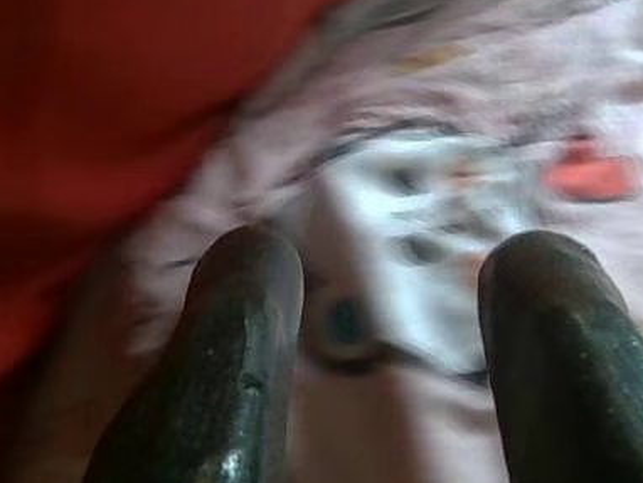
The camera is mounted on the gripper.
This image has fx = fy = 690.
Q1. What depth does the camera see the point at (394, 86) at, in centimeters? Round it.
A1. 46 cm

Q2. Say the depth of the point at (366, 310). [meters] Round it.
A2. 0.31 m

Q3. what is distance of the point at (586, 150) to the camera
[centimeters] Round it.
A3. 41 cm

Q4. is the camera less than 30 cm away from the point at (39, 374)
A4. no

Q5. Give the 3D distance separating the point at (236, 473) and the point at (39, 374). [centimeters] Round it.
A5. 39 cm

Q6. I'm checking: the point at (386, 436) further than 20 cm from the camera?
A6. yes

